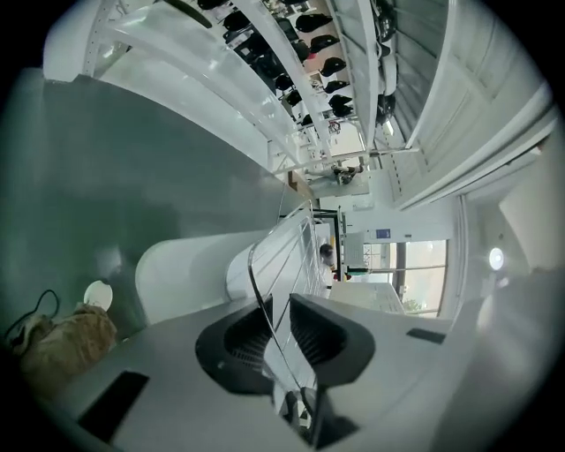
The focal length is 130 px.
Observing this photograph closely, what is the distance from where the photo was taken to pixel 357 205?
376.9 centimetres

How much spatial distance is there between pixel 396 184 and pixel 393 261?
245.4 cm

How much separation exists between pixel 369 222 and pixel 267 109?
403.3cm

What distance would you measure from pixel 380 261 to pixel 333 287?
439.5 cm

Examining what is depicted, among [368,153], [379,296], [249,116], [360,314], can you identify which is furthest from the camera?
[368,153]

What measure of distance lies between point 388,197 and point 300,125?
361.8 cm

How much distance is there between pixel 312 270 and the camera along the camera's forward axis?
300 mm

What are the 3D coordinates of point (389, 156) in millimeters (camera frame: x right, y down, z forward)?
(3564, -2365, 3346)

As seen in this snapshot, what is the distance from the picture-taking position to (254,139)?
4.970 ft

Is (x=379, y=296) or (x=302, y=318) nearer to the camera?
(x=302, y=318)

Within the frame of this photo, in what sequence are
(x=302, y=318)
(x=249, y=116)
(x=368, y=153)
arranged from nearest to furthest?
(x=302, y=318) → (x=249, y=116) → (x=368, y=153)

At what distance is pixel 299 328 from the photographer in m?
0.083

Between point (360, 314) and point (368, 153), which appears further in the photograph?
point (368, 153)

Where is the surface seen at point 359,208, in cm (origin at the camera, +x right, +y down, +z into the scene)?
(243.3, -61.7, 375.6)

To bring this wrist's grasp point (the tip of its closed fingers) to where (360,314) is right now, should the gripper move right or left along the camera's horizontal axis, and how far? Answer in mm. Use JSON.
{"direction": "right", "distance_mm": 37}

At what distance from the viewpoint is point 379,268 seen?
143.54 inches

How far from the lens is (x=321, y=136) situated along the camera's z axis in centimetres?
104.6

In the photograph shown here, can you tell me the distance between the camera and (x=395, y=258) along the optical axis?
342.2 cm

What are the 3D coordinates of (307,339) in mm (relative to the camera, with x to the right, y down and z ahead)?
(18, 75, 75)

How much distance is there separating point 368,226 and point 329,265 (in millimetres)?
4132

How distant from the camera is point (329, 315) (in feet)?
0.213

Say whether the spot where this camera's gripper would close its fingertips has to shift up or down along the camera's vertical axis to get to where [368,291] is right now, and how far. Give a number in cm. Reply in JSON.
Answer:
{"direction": "down", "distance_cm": 18.7}

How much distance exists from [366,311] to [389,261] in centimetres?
495.8

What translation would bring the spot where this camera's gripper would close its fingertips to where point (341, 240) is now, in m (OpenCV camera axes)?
(0.759, 0.098, 1.502)

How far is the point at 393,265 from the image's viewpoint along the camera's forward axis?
11.326 ft

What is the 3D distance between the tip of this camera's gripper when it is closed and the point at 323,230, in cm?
39.1
